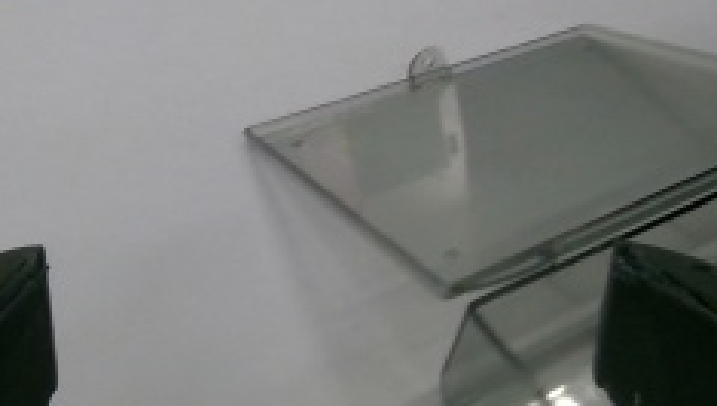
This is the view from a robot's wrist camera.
**Give me the depth of point (703, 44). Measure in cm.**
Measured from the camera, point (703, 44) is 34.8 cm away.

**Which object lies further away from the lens, point (495, 340) or point (181, 99)?**
Of point (495, 340) and point (181, 99), the more distant from the viewpoint is point (181, 99).

**What's the depth to point (114, 236) in cm?**
Point (114, 236) appears at a camera distance of 22.0 cm.

